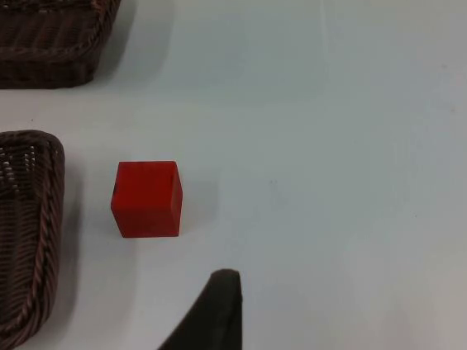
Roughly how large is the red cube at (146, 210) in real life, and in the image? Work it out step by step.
True span ≈ 6.6 cm
Opposite edges: (146, 161), (146, 237)
Apparent span = 237 − 161 = 76 px
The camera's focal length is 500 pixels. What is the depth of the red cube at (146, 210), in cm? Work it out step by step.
Distance from the camera = focal length × true span ÷ apparent span = 500 × 6.6 ÷ 76 = 43.4 cm
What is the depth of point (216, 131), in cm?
52.5
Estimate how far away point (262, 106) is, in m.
0.55
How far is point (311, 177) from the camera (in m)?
0.48
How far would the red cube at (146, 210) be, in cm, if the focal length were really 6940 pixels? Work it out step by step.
Distance from the camera = focal length × true span ÷ apparent span = 6940 × 6.6 ÷ 76 = 602.7 cm
